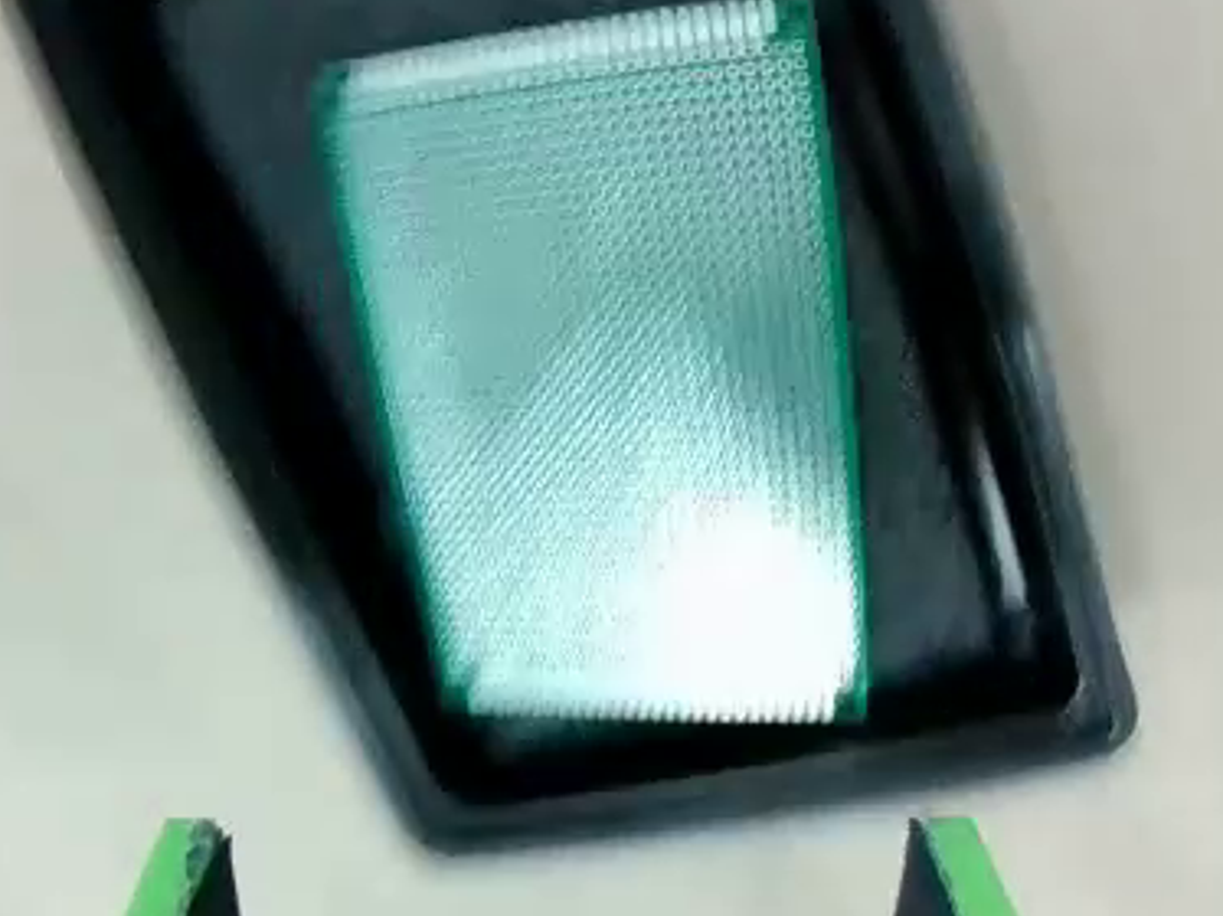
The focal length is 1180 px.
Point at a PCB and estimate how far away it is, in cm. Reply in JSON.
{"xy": [616, 368], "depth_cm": 18.4}
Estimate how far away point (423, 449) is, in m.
0.198
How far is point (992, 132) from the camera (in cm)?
16.7
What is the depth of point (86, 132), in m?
0.181
